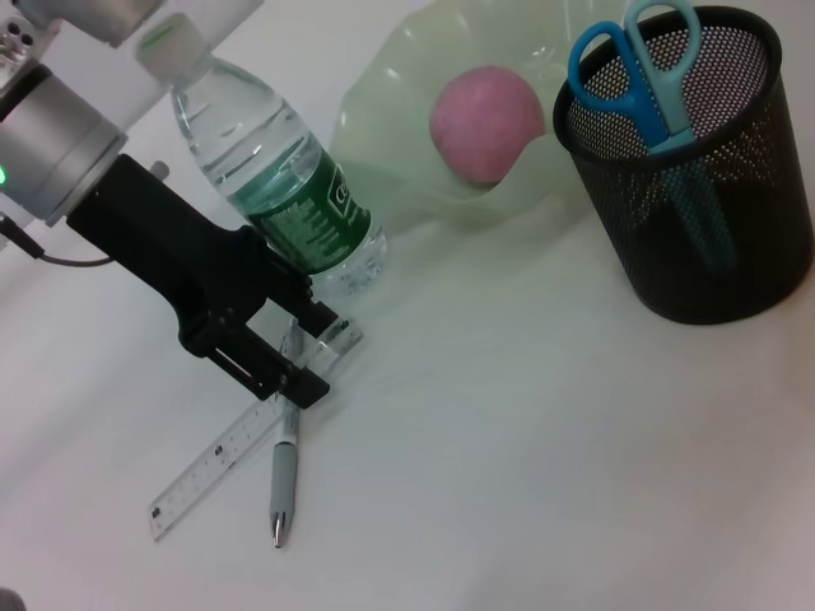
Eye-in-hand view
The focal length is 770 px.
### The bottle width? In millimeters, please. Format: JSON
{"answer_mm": 57}

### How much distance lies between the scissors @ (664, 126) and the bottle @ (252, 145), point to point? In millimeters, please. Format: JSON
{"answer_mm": 200}

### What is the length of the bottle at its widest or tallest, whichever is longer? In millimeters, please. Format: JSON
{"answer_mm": 179}

